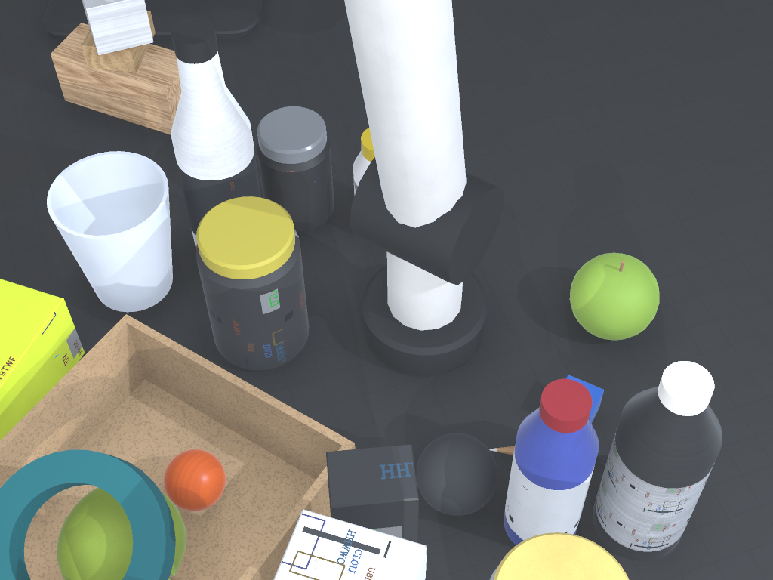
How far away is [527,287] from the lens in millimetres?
904

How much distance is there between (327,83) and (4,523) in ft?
1.82

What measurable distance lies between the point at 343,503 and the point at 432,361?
26.2 centimetres

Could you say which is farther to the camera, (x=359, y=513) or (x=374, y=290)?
(x=374, y=290)

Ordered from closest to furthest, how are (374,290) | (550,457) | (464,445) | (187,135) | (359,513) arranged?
(359,513)
(550,457)
(464,445)
(187,135)
(374,290)

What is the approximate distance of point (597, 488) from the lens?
0.79m

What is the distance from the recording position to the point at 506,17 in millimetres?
1125

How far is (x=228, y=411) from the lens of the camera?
79.6 cm

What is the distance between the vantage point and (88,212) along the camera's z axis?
2.881 ft

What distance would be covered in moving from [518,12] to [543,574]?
0.69 meters

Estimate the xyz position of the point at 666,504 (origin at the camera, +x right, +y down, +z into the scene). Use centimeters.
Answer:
(17.6, 13.4, 68.7)

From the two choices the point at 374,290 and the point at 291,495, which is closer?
the point at 291,495

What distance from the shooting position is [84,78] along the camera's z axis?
3.323ft

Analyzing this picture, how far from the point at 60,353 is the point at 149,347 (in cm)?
8.1

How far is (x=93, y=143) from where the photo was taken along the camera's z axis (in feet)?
3.33

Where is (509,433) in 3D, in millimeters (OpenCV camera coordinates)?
(91, 107, 816)

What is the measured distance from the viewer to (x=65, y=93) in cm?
104.3
